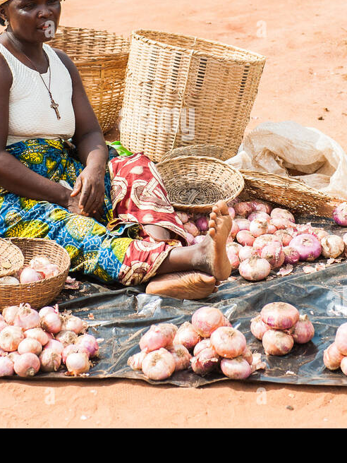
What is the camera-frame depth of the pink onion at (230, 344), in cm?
270.7
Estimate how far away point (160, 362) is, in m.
2.717
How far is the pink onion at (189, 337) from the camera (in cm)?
281.1
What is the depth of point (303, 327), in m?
2.854
